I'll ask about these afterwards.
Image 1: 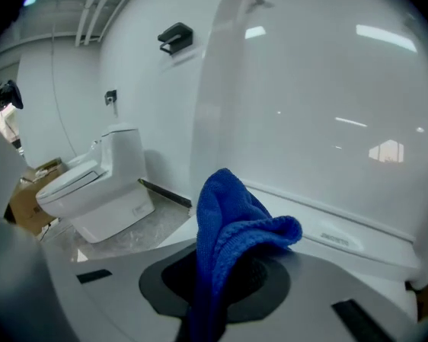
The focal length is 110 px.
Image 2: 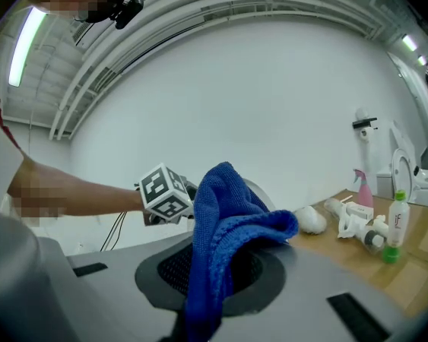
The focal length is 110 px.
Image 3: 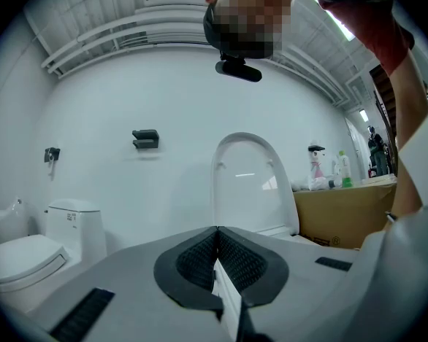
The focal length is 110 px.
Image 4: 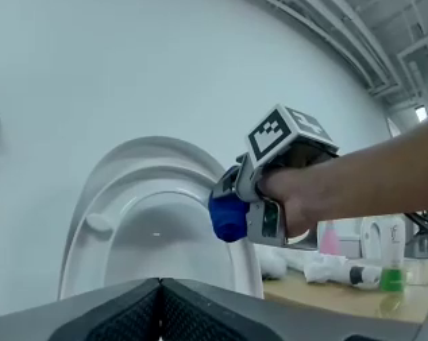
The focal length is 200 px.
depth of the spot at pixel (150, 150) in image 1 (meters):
0.922
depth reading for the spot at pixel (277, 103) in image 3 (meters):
1.184
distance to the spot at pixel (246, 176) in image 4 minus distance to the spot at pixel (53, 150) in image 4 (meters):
-0.293
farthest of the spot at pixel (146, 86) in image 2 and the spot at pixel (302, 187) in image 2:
spot at pixel (146, 86) in image 2
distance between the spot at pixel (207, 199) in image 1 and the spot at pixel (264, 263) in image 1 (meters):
0.061
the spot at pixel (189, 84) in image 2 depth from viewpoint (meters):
0.859
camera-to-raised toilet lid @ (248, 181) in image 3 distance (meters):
0.522
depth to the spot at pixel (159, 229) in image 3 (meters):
0.683
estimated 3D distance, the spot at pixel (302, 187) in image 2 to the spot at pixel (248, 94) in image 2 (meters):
0.760
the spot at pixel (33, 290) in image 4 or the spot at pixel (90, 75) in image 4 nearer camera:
spot at pixel (33, 290) in image 4
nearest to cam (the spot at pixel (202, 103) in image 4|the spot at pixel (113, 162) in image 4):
spot at pixel (113, 162) in image 4
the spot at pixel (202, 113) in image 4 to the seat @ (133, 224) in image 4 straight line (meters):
0.695
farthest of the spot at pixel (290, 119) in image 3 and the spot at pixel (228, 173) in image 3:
spot at pixel (290, 119) in image 3
